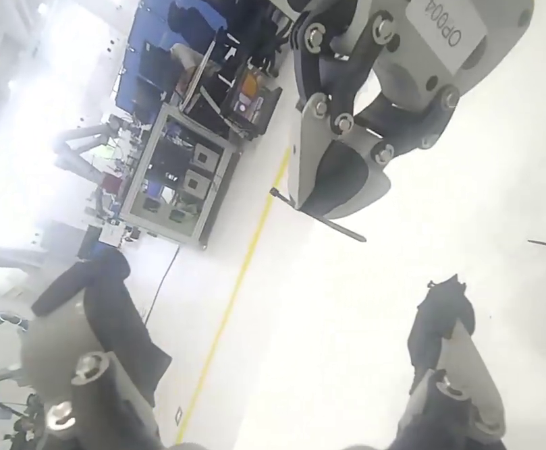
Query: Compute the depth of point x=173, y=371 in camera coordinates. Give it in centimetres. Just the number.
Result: 280.7
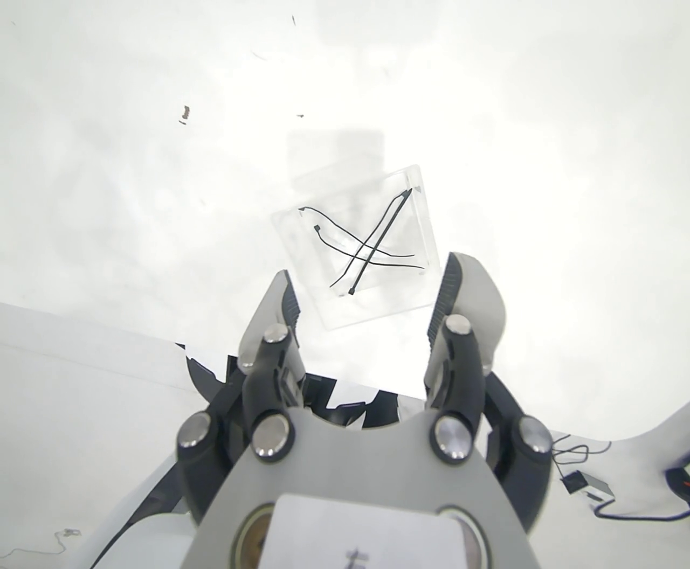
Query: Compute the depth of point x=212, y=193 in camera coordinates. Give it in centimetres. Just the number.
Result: 18.4
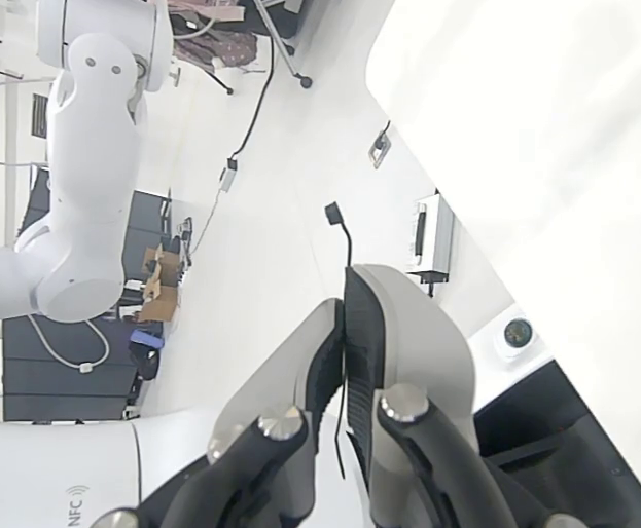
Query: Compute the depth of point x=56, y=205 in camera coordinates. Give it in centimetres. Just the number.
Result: 49.6
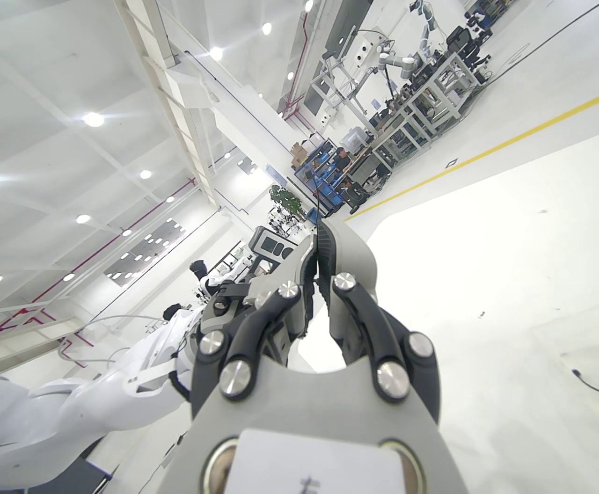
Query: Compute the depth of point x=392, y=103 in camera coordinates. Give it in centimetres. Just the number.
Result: 403.4
